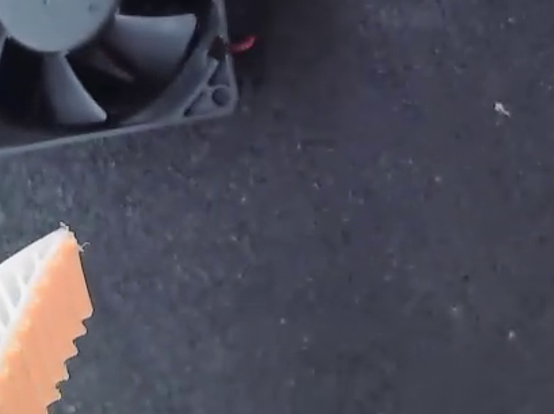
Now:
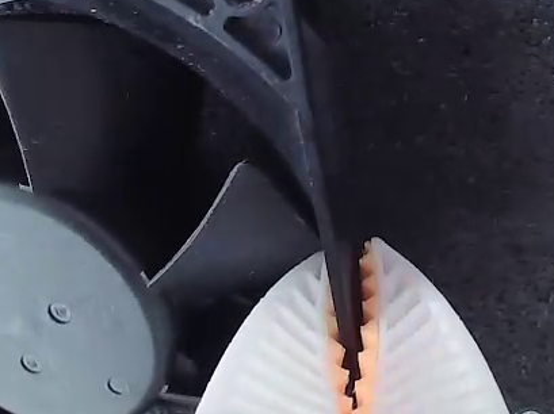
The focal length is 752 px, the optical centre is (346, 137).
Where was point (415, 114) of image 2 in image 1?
out of view
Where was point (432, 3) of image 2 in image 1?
out of view
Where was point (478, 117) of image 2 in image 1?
out of view
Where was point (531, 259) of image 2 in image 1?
out of view
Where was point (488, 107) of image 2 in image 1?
out of view
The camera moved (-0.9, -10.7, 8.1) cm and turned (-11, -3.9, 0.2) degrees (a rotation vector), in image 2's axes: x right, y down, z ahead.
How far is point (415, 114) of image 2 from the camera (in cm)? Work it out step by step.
In image 1: out of view, so can't triangulate
Depth: about 11.2 cm
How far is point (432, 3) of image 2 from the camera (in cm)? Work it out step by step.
In image 1: out of view, so can't triangulate
Depth: about 10.5 cm
